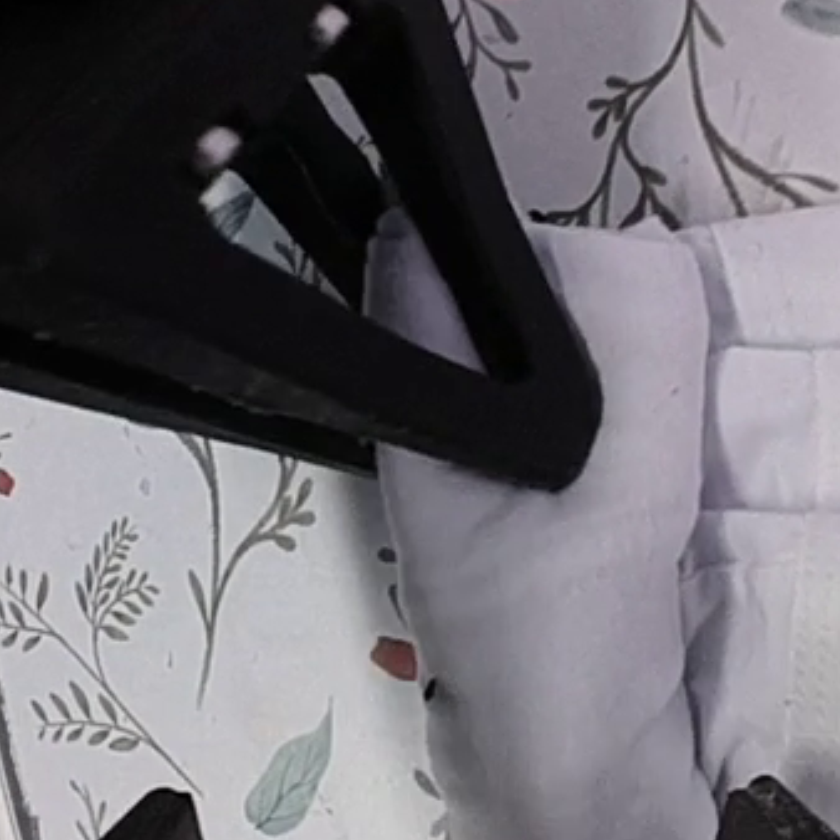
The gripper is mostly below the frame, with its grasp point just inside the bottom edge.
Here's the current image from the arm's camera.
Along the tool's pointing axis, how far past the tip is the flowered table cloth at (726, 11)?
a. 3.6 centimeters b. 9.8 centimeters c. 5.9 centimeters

b. 9.8 centimeters

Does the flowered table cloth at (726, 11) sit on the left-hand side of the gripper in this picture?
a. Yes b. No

b. No

